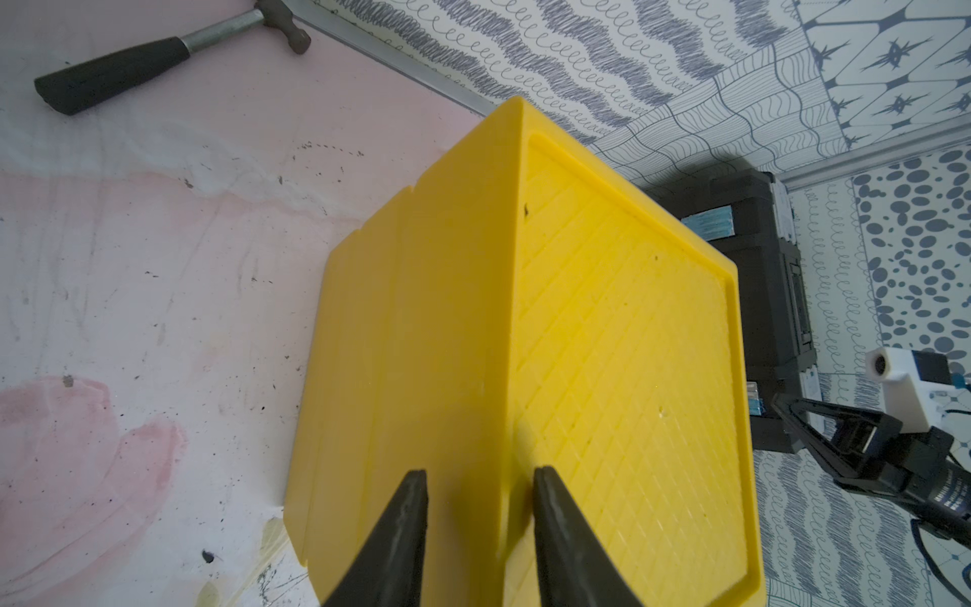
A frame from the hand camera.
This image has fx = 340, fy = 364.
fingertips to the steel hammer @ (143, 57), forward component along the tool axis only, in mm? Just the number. 197
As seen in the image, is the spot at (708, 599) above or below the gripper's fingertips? below
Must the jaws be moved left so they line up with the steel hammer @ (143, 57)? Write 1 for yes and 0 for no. 1
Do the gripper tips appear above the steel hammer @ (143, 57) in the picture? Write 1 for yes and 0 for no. 0
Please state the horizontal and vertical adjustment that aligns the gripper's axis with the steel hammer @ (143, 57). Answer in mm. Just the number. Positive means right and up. -217, 119
